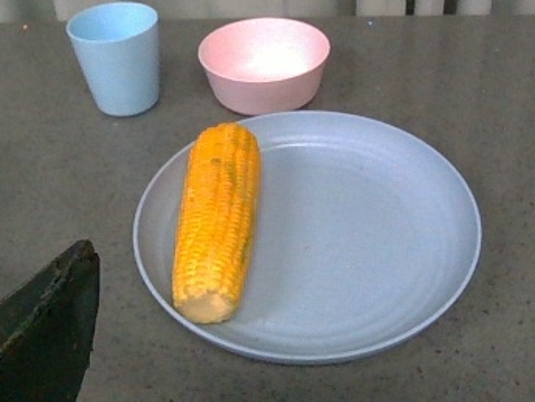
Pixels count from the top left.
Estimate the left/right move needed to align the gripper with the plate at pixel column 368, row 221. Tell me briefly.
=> Probably 3.8 cm to the right.
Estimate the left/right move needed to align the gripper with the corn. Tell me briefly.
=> Probably 6.0 cm to the left.
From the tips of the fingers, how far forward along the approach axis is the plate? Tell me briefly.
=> Approx. 26.0 cm.
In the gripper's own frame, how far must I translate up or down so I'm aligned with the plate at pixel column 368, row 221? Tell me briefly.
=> It's 21.0 cm down.
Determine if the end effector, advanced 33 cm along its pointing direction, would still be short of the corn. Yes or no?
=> No
